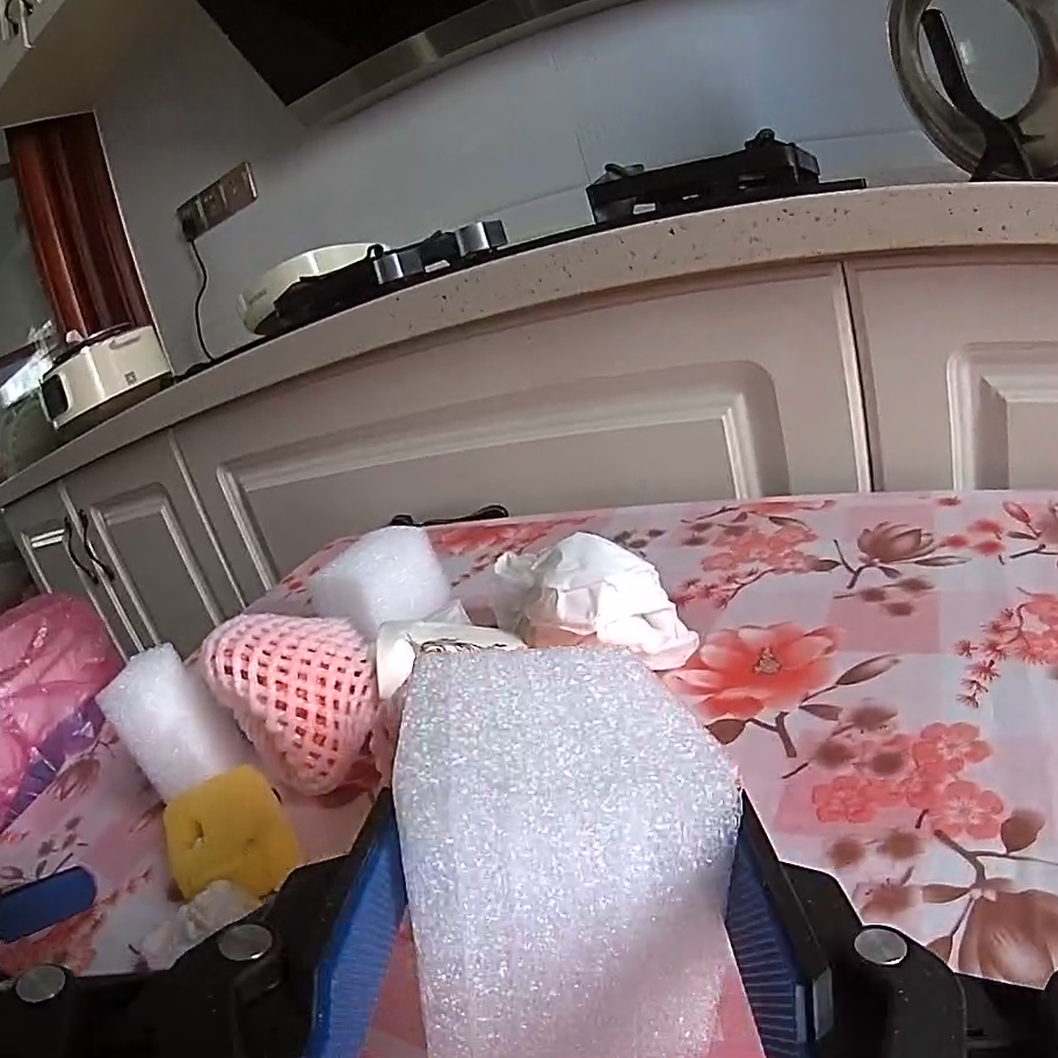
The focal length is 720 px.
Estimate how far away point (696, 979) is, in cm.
11.1
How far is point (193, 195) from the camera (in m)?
1.196
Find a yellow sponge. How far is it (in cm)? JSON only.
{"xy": [230, 831], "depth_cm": 26.7}
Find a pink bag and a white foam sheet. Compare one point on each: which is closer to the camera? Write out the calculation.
Pink bag: at (43, 658), depth ≈ 41.5 cm
White foam sheet: at (565, 810), depth ≈ 10.3 cm
Compare the depths: 10.3 < 41.5
Closer to the camera: white foam sheet
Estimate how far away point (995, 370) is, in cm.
38.7
